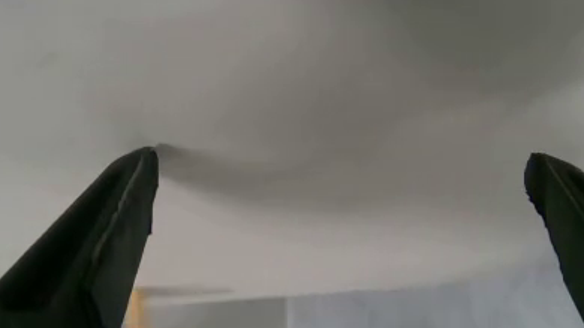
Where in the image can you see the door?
(327, 42)

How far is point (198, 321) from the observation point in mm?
821

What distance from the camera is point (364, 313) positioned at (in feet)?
2.911

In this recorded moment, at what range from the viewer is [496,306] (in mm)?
711

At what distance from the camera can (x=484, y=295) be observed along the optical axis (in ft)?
2.383

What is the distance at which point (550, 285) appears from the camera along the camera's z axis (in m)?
0.658

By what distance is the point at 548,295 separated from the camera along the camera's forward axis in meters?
0.658

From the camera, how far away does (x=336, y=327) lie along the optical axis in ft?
3.067
